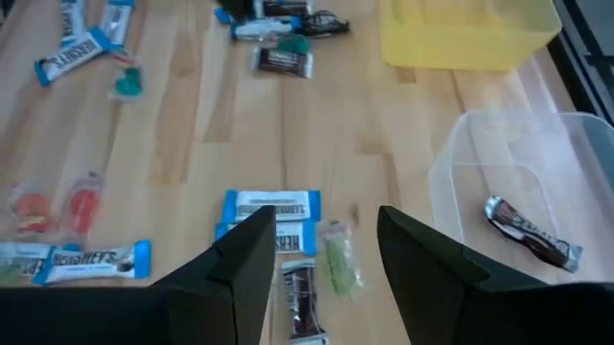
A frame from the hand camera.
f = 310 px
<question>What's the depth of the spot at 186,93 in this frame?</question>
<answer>Approximately 36.9 cm.</answer>
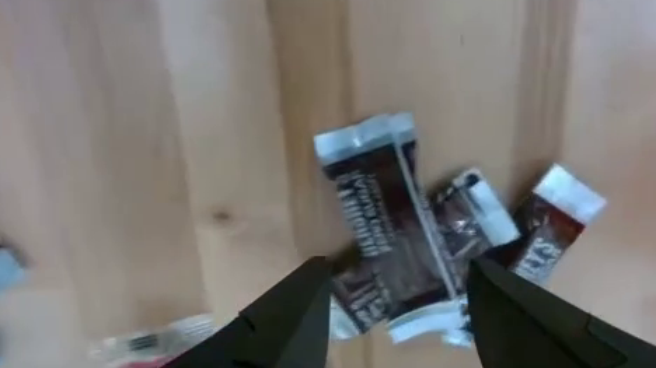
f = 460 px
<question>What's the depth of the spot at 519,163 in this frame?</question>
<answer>Approximately 15.9 cm.</answer>
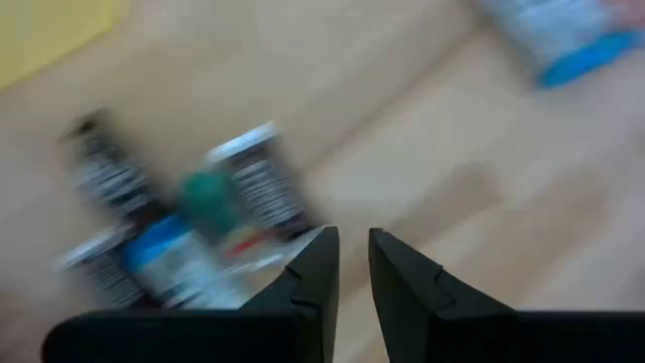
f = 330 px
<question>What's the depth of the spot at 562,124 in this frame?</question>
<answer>Approximately 19.7 cm.</answer>
